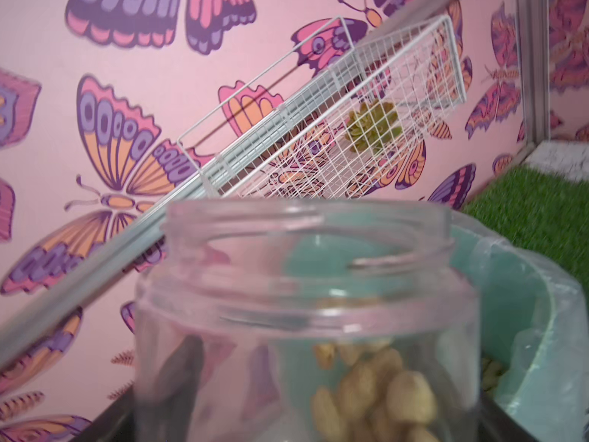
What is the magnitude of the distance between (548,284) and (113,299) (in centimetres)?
46.2

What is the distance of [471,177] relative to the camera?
577 mm

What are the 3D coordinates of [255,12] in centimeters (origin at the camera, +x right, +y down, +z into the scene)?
(-5.2, -26.2, 34.0)

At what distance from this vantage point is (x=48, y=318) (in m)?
0.319

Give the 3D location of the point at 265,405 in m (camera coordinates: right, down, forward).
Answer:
(-0.009, 0.055, 0.082)

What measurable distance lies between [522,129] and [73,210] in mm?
897

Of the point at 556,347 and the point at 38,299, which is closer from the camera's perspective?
the point at 556,347

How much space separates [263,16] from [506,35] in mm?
513

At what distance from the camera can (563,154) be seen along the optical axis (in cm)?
51.4

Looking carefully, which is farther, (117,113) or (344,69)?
(344,69)

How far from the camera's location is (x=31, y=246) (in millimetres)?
311

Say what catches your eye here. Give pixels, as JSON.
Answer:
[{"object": "small clear lidless plastic jar", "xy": [306, 310]}]

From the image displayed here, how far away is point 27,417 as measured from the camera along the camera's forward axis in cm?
35.4

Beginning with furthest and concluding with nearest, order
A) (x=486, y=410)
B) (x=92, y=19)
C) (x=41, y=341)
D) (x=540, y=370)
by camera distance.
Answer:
(x=41, y=341)
(x=92, y=19)
(x=540, y=370)
(x=486, y=410)

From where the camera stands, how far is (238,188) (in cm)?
36.1

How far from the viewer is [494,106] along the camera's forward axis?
1.789 ft

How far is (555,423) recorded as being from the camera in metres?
0.141

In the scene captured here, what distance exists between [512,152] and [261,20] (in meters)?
0.652
